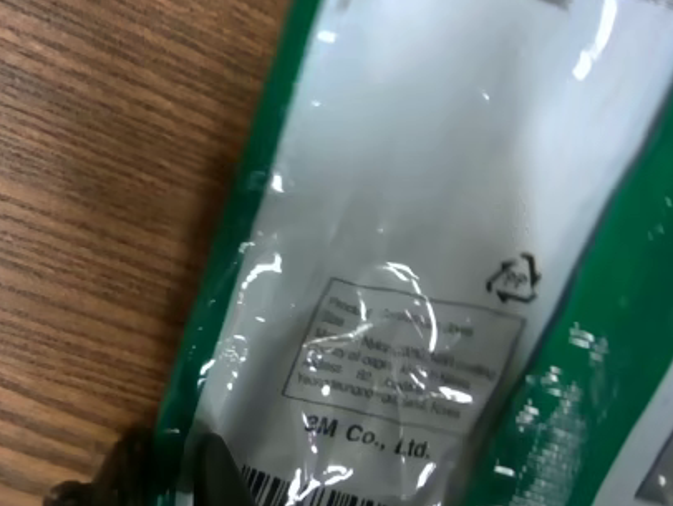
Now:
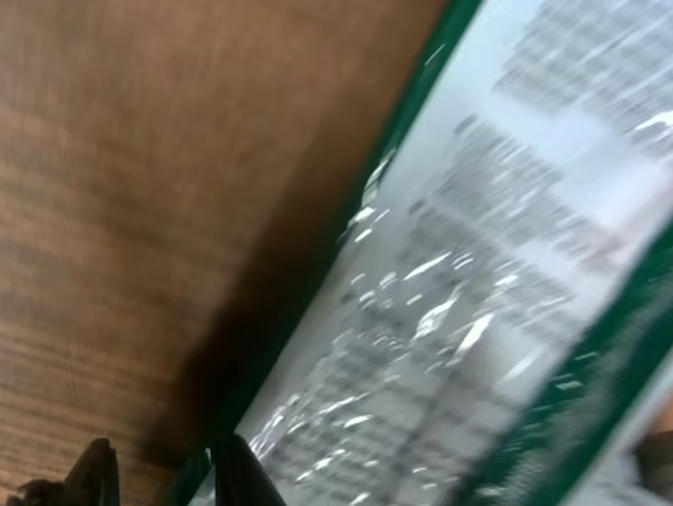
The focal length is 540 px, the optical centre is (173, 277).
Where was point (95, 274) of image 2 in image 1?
[141, 131]
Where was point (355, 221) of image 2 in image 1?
moved
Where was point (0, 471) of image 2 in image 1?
[20, 376]
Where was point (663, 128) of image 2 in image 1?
out of view
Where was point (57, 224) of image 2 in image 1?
[97, 63]
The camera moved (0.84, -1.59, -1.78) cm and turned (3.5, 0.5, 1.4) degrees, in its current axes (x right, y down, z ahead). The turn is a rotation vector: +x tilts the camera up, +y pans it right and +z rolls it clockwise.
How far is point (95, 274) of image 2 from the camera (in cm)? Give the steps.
Same point in image 1: (141, 131)
Lens distortion: small
With the camera's turn undone = (141, 131) rotated by (-3.5, -0.5, -1.4) degrees = (134, 167)
Shift in y = 167 - 274 = -107 px
Pixels from centre = 167 - 277 = -110 px
Depth = (focal length × move down - pixels from centre × move ahead) / shift = (540 × (-1.59) - (-110) × (-1.78)) / (-107) = (-858.6 - 195.8) / (-107) = -1054.4 / (-107) = 9.9 cm
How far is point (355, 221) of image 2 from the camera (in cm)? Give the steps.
Same point in image 1: it moved, so can't triangulate
Estimated depth ≈ 10.0 cm
